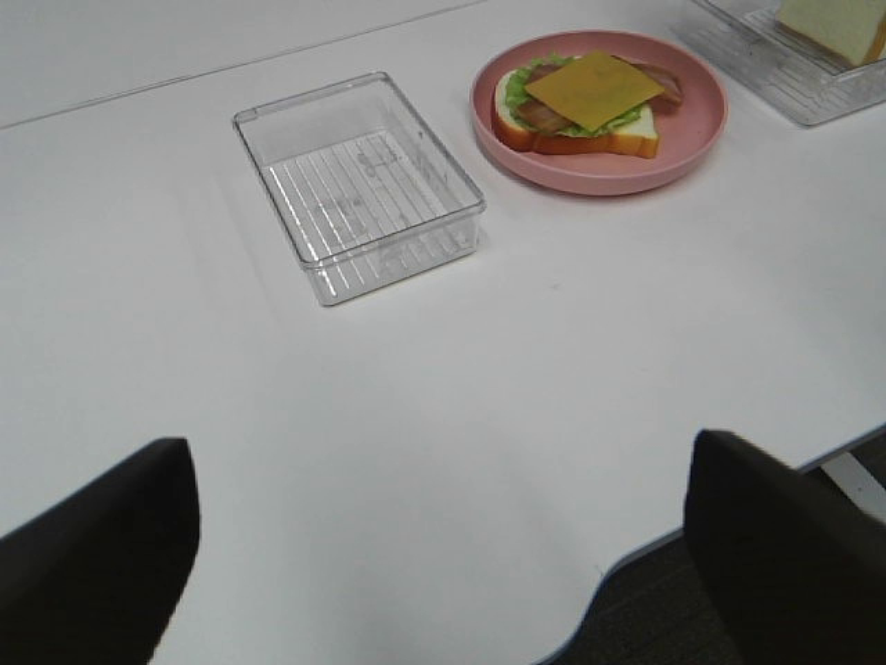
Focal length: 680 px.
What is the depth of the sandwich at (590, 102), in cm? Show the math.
Real size ≈ 15.4 cm
Edge pixels: (495, 99), (675, 106)
Apparent size = √((675 - 495)² + (106 - 99)²) = 180 px
Depth = focal length × real size / apparent size = 680 × 15.4 / 180 = 58.2 cm
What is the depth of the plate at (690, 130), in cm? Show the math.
Real size ≈ 20.5 cm
Edge pixels: (472, 112), (727, 112)
Apparent size = 727 - 472 = 255 px
Depth = focal length × real size / apparent size = 680 × 20.5 / 255 = 54.7 cm
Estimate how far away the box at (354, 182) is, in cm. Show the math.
Real size ≈ 13.6 cm
Edge pixels: (280, 218), (439, 142)
Apparent size = √((439 - 280)² + (218 - 142)²) = 176 px
Depth = focal length × real size / apparent size = 680 × 13.6 / 176 = 52.5 cm
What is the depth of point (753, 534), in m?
0.099
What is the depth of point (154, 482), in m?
0.103
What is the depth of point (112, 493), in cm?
9.5
